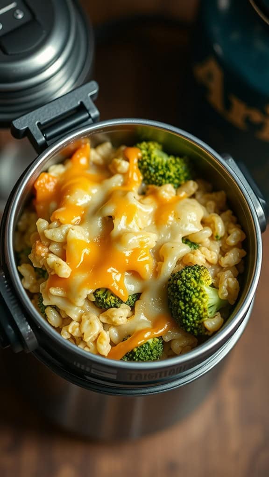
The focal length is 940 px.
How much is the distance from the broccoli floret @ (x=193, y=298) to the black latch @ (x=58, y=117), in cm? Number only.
9.5

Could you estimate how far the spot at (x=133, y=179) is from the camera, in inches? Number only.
15.1

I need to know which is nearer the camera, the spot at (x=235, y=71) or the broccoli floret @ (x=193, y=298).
broccoli floret @ (x=193, y=298)

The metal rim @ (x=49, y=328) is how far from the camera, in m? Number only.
0.340

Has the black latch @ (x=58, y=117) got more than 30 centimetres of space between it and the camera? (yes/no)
Yes

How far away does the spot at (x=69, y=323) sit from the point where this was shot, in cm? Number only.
36.3

